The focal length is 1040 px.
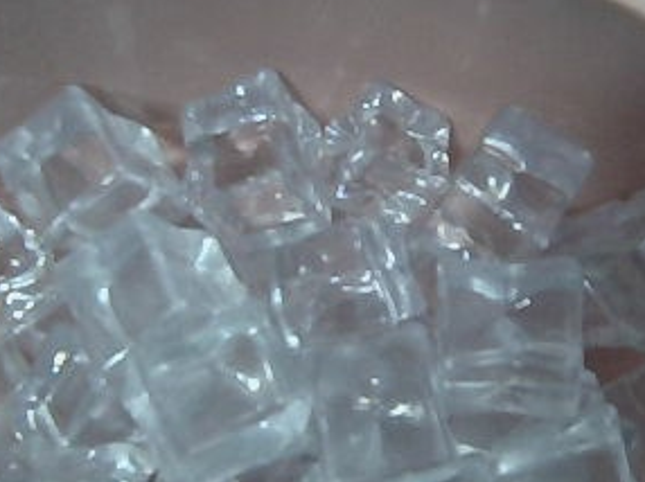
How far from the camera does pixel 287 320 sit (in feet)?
0.599

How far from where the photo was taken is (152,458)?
6.95 inches

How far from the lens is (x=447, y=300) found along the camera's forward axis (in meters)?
0.178

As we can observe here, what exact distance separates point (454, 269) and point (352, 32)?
43 mm

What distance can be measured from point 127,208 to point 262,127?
0.093 feet

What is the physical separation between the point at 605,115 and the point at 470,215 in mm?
32

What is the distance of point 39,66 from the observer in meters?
0.167

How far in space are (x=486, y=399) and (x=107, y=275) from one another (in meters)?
0.067

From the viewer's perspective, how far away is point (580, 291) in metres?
0.176

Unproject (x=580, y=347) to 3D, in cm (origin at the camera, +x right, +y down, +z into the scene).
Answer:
(4.4, 1.8, 17.6)

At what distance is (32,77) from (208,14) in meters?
0.030

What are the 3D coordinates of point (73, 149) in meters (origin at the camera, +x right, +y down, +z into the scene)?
(-0.042, -0.015, 0.181)

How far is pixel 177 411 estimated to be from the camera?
0.175m

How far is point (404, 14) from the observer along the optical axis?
161 mm

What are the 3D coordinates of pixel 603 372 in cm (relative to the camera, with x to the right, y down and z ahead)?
(4.9, 2.3, 17.9)

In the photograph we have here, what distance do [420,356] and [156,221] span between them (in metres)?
0.051

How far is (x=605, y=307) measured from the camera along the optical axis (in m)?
0.176

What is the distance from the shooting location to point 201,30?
16.9 cm
